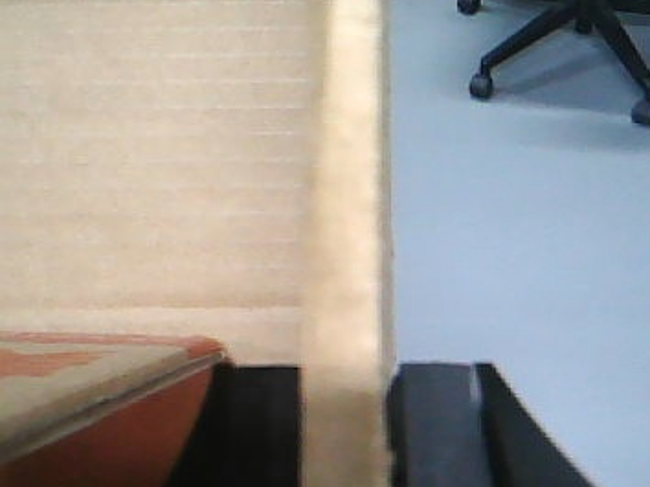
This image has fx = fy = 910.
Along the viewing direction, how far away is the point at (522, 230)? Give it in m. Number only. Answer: 1.502
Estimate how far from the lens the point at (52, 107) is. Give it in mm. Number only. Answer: 279
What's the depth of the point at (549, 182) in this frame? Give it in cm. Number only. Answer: 157.6
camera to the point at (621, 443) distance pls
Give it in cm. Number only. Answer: 121.2
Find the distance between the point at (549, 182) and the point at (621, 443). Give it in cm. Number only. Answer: 51.7
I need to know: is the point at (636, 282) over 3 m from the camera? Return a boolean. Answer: False
